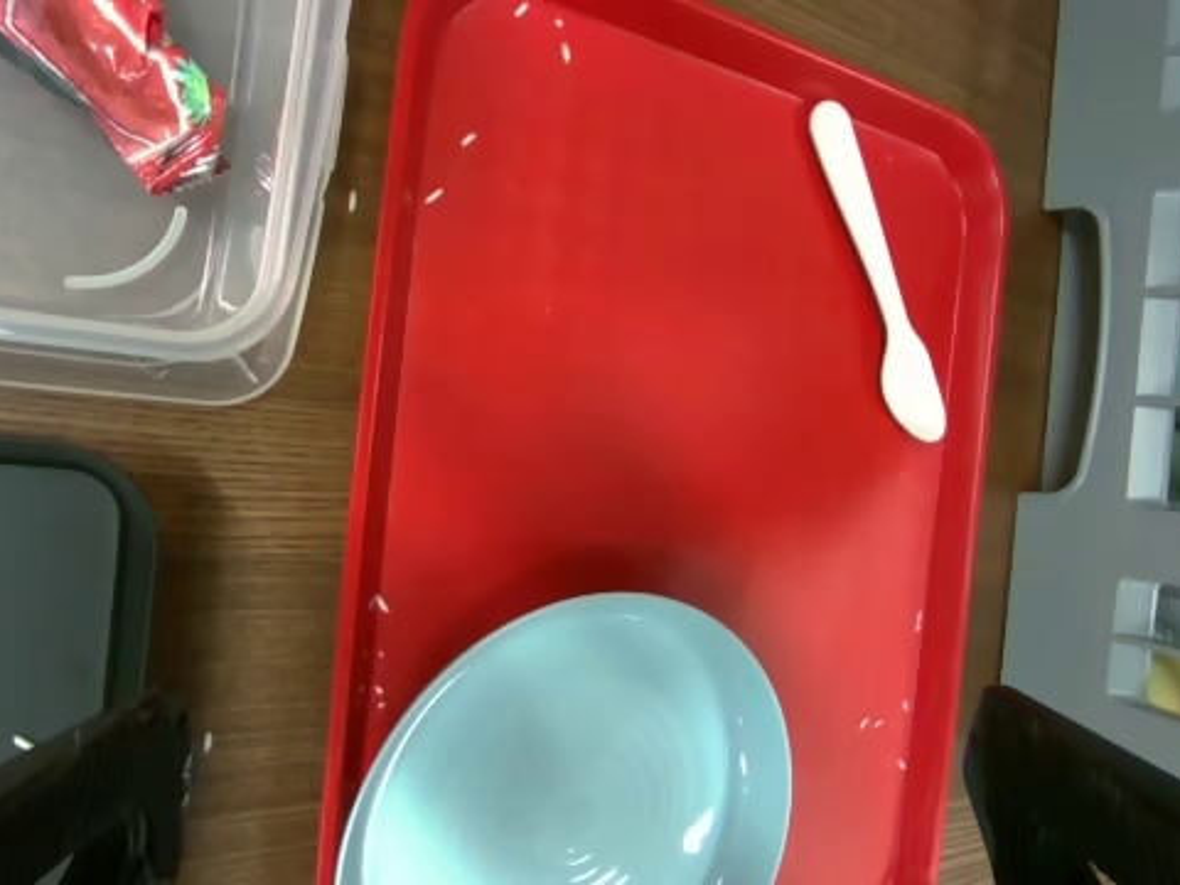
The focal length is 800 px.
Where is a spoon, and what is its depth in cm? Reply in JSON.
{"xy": [910, 389], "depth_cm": 37.0}
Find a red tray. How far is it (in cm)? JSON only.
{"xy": [630, 433], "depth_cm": 30.8}
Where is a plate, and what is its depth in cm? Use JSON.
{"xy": [581, 763], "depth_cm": 30.1}
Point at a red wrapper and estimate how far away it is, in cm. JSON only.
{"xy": [97, 47], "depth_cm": 20.3}
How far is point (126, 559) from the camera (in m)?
0.230
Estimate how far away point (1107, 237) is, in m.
0.393
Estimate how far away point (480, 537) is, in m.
0.282
